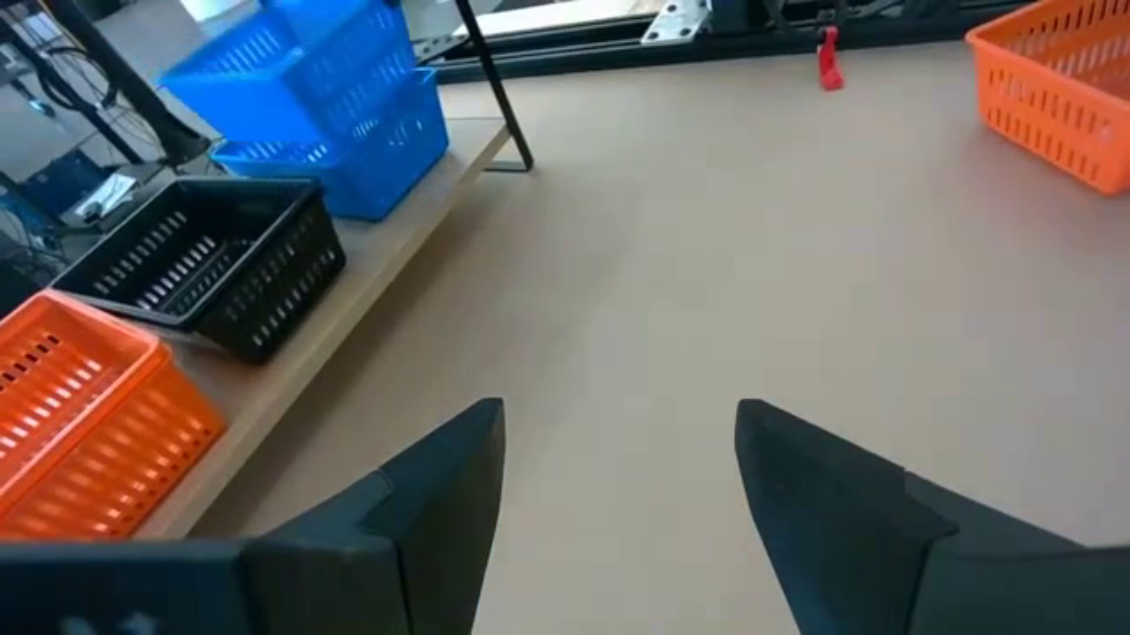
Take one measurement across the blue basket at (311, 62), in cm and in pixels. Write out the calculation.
Physical size ≈ 15.0 cm
Edges: (168, 71), (410, 71)
Size in the image = 410 − 168 = 242 px
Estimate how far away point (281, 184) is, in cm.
33.8
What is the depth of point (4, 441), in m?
0.331
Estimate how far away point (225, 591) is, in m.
0.035
